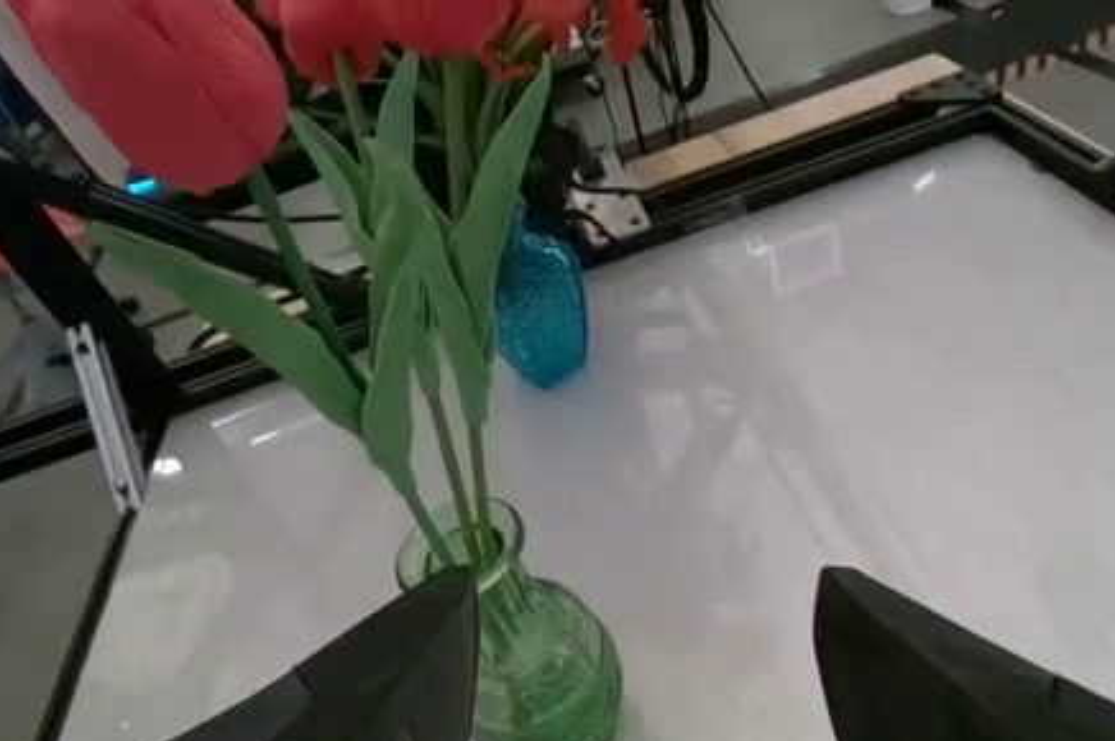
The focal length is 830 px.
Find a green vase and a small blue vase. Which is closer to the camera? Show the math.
Green vase: at (548, 660), depth ~ 33.4 cm
Small blue vase: at (543, 328), depth ~ 55.9 cm
Comparison: 33.4 < 55.9
Closer: green vase
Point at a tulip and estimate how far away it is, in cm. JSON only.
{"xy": [162, 62], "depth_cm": 13.8}
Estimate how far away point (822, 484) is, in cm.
45.6
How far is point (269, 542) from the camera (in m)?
0.563
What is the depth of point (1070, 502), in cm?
40.0
